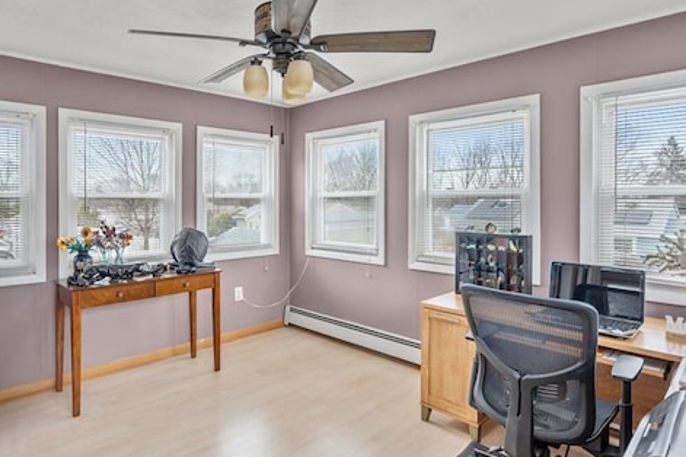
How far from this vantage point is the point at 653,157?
2710mm

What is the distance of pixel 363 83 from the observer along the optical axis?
3872 millimetres

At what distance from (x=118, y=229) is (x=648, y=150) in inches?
145

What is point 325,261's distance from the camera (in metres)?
4.45

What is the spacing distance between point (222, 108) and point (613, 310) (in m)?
3.39

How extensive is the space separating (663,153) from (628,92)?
15.7 inches

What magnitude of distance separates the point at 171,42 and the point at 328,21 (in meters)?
1.07

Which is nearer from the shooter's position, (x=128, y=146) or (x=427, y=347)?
(x=427, y=347)

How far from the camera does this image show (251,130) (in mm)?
4315

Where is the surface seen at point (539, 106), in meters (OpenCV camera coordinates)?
(1.28, -0.81, 3.05)

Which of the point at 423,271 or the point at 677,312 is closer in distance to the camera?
the point at 677,312

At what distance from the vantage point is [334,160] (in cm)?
442

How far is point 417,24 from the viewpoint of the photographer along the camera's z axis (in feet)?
8.52

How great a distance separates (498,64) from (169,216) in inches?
113

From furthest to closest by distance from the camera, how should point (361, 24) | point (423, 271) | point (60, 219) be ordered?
point (423, 271), point (60, 219), point (361, 24)

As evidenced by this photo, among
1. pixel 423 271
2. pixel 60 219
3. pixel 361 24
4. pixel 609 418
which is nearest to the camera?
pixel 609 418

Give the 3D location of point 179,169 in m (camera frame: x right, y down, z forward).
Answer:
(-1.44, -0.52, 3.74)

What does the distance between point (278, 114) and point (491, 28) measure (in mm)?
2421

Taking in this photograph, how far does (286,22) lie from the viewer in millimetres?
1807

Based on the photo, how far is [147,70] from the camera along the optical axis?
3301 mm

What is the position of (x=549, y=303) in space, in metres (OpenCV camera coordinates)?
(0.79, 0.29, 1.82)

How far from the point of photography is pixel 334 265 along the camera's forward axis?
172 inches

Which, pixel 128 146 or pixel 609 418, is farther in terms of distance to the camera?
pixel 128 146
